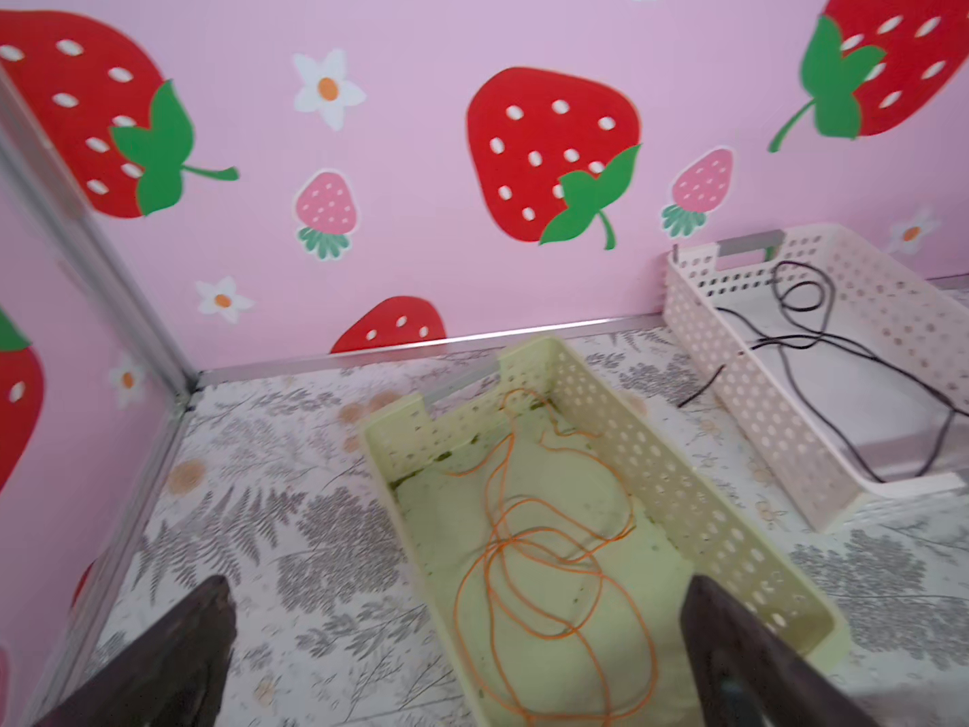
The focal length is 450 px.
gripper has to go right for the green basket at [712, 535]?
Yes.
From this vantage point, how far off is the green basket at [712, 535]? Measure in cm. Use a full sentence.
The green basket at [712, 535] lies at roughly 33.1 cm from the camera.
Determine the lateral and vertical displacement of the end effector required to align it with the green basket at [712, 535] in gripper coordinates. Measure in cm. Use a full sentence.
In gripper coordinates, pointing the fingers straight at the green basket at [712, 535] calls for a shift of 18.7 cm right and 18.0 cm down.
